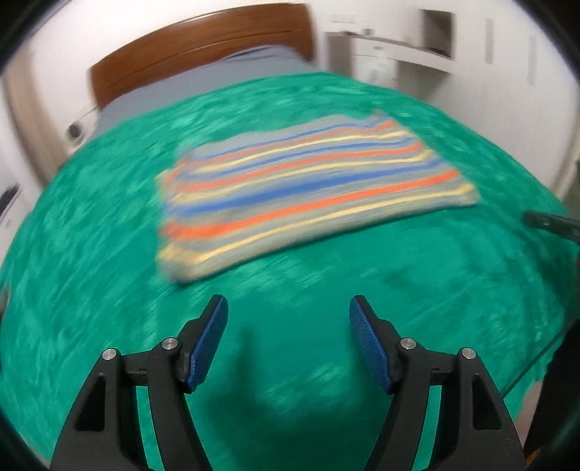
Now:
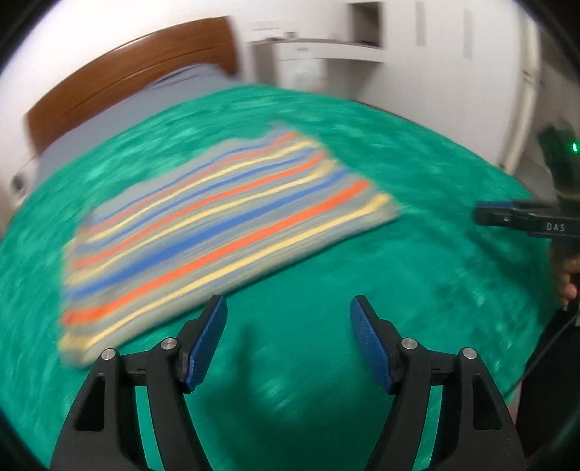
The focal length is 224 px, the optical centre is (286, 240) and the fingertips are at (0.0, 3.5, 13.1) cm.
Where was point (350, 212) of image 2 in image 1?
[445, 191]
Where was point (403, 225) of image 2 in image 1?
[479, 211]
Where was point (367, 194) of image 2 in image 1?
[458, 181]
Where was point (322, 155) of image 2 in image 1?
[419, 144]
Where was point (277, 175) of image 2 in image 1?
[387, 151]
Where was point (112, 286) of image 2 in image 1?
[232, 209]
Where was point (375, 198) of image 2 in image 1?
[463, 185]
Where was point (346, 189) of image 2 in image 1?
[443, 173]
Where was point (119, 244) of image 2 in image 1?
[236, 177]
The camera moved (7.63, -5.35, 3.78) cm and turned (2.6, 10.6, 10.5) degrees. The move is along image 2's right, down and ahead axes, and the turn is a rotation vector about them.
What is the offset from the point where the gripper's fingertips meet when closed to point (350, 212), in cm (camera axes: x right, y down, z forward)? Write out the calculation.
In image 1: (445, 191)
Lens distortion: too large to triangulate
Depth by eye ≈ 21.4 cm
Right of the camera ≈ 6.3 cm
Down from the camera ≈ -2.7 cm
Offset = (right, down, depth) − fingertips = (6.3, -2.7, 21.4) − (0.0, 3.5, 13.1) = (6.3, -6.2, 8.3) cm
Between the fingers? no
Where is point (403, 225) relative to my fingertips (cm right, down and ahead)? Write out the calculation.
In image 1: (479, 211)
Lens distortion: too large to triangulate
Depth by eye ≈ 20.9 cm
Right of the camera ≈ 12.0 cm
Down from the camera ≈ -1.5 cm
Offset = (right, down, depth) − fingertips = (12.0, -1.5, 20.9) − (0.0, 3.5, 13.1) = (12.0, -5.0, 7.8) cm
Between the fingers? no
